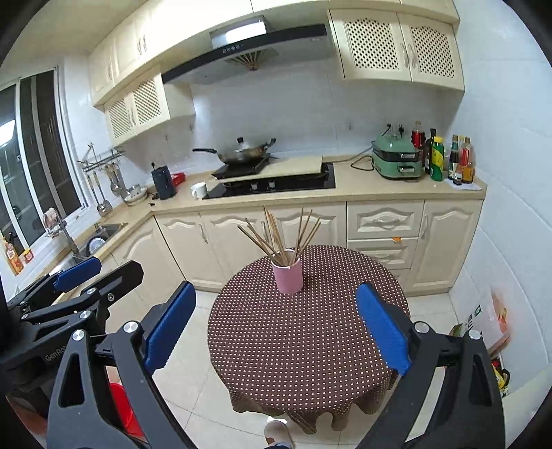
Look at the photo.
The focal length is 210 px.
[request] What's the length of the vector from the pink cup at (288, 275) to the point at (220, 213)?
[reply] 69.0 cm
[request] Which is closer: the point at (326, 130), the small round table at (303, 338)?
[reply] the small round table at (303, 338)
